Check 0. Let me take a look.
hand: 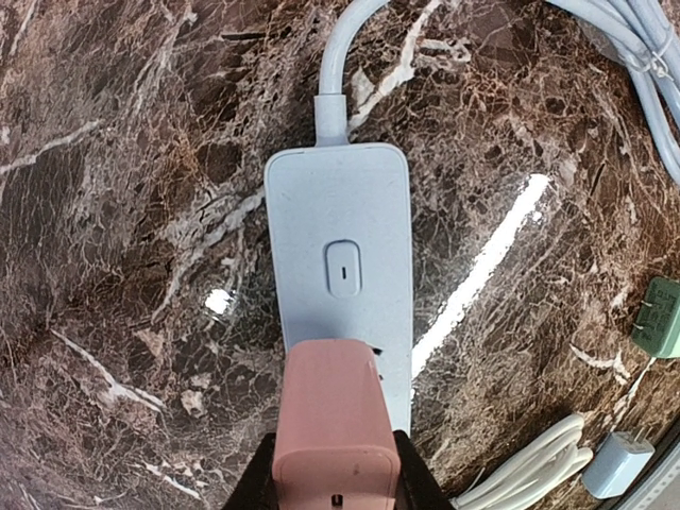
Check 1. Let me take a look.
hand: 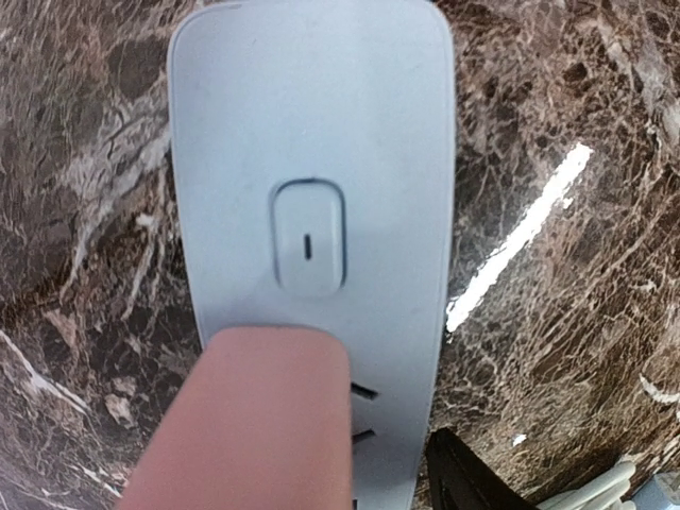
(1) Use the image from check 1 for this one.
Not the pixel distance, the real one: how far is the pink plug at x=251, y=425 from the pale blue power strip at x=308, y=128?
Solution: Approx. 41 millimetres
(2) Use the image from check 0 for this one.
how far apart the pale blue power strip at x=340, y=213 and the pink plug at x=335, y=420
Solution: Approx. 59 millimetres
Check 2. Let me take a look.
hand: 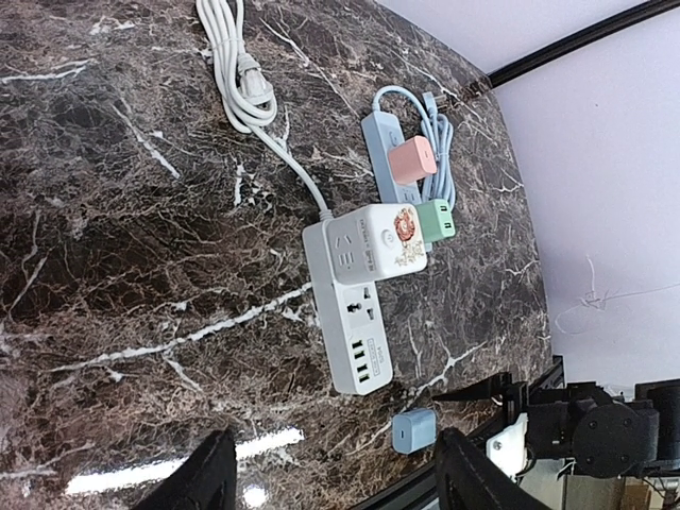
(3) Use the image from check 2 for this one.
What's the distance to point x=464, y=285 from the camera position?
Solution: Approx. 491 millimetres
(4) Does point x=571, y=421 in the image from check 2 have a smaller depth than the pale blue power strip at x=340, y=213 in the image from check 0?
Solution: No
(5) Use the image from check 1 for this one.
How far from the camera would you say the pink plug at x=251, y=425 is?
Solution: Approx. 43 millimetres
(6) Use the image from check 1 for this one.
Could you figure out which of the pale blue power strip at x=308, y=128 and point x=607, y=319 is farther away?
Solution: Point x=607, y=319
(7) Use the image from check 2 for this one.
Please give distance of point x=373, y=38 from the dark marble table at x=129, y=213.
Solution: Approx. 443 millimetres
